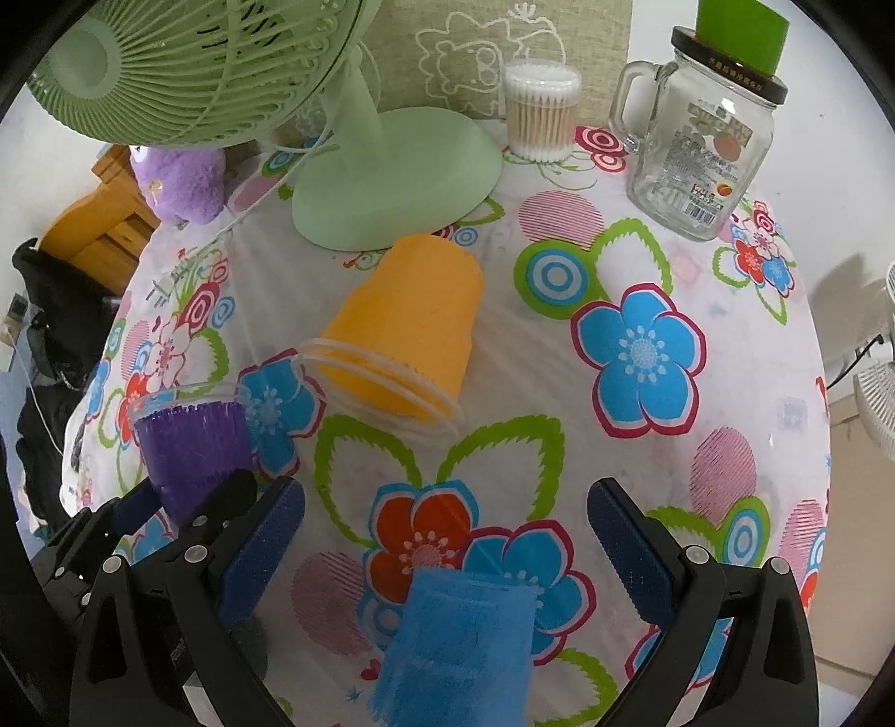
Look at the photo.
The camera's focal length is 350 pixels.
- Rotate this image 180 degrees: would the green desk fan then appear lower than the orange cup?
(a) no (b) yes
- b
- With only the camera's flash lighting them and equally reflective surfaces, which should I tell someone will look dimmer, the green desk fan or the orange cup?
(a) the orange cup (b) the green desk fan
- b
